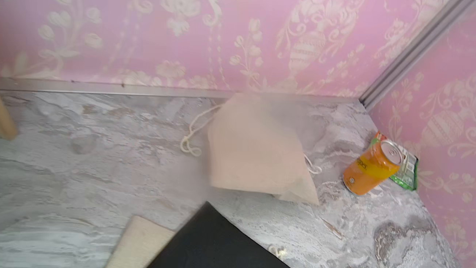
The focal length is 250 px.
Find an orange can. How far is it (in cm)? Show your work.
Location: (378, 163)
Edge pixels: (363, 153), (382, 181)
Size in the image = √((382 - 363)² + (181 - 153)²) = 34 px
Physical size ≈ 6.3 cm
Depth = focal length × physical size / size in the image = 250 × 6.3 / 34 = 46.3 cm
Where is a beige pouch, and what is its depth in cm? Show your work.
Location: (258, 161)
Edge pixels: (207, 135), (304, 154)
Size in the image = √((304 - 207)² + (154 - 135)²) = 99 px
Physical size ≈ 16.8 cm
Depth = focal length × physical size / size in the image = 250 × 16.8 / 99 = 42.4 cm
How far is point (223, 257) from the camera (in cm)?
34.6
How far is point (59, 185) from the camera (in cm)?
31.7
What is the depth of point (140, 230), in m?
0.32
